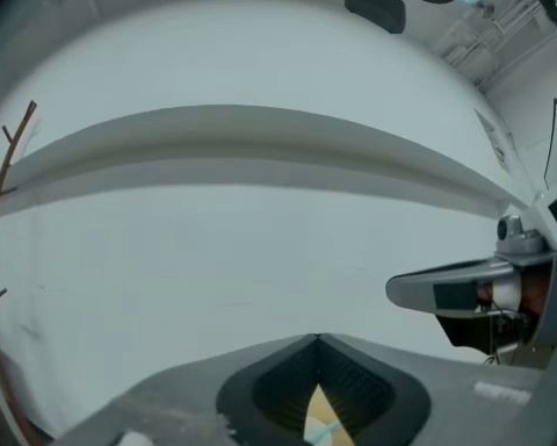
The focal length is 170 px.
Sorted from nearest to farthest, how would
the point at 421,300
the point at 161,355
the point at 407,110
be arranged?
the point at 421,300 < the point at 161,355 < the point at 407,110

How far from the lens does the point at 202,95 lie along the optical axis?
1.358ft

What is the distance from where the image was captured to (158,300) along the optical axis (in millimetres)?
428

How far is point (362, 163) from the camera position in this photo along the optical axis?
596 mm

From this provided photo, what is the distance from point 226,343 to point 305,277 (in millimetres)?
290

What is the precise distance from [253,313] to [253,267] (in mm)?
124

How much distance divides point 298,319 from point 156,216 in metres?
0.509

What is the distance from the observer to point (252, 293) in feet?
1.490

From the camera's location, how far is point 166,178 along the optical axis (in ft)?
1.685

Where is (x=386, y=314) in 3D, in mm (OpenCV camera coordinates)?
(355, 304, 464)

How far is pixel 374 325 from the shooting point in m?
0.452

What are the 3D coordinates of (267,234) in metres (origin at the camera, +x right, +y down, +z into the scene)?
(-0.032, 0.031, 0.497)

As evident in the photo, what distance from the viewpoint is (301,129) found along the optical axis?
1.621 ft

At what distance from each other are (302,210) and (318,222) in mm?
61

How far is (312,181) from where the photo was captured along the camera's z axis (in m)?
0.552

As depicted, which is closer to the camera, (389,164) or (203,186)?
(203,186)

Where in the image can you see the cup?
(318, 437)

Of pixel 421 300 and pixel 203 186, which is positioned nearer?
pixel 421 300
